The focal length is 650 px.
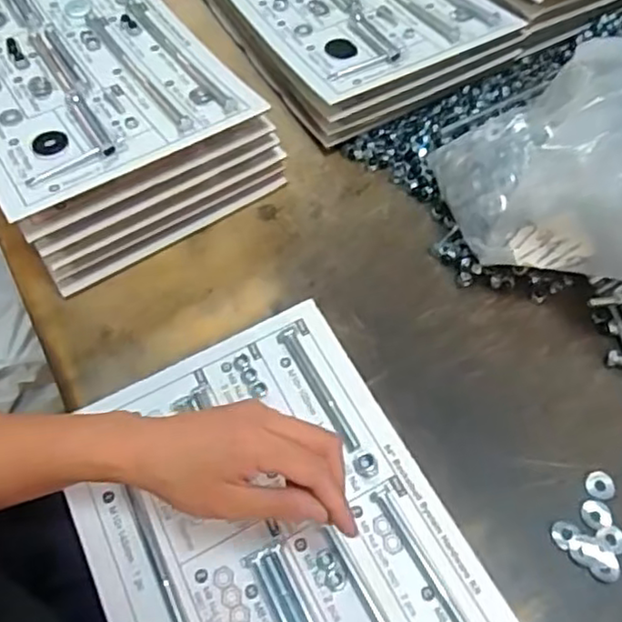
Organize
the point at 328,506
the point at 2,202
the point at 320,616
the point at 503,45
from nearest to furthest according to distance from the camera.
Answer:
1. the point at 328,506
2. the point at 320,616
3. the point at 2,202
4. the point at 503,45

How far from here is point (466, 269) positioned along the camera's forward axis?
1.938 ft

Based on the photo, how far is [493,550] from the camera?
19.03 inches

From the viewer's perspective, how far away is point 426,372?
1.826ft

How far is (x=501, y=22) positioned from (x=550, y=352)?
0.36 metres

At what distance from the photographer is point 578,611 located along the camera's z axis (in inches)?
18.21

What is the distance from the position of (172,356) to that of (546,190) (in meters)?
0.34

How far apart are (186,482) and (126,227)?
26.6 cm

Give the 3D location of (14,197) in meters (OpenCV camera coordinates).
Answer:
(-0.240, -0.093, 0.518)

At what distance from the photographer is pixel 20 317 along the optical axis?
115.3 cm

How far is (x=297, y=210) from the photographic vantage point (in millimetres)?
640

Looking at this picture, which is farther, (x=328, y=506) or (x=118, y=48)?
(x=118, y=48)

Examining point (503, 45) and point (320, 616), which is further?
point (503, 45)

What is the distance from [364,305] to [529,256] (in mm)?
147

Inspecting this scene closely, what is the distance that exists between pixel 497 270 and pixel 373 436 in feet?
0.63

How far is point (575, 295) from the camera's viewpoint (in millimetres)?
579

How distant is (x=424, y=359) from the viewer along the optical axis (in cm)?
56.3

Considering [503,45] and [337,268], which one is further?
[503,45]

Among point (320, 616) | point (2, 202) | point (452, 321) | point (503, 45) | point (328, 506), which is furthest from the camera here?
point (503, 45)

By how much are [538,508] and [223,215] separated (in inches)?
14.73

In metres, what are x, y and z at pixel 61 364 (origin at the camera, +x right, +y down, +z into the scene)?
(-0.212, 0.043, 0.557)

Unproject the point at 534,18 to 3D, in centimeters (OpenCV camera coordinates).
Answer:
(23.6, -31.1, 67.1)

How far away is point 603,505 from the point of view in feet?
1.61
